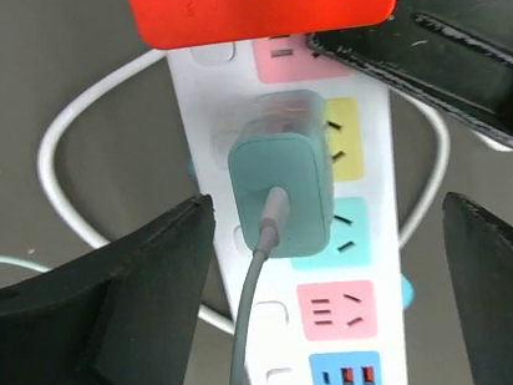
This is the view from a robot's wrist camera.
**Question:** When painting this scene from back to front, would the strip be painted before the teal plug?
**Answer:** yes

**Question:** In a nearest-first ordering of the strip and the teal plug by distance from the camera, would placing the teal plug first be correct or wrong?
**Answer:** correct

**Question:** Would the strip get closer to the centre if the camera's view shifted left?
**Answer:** no

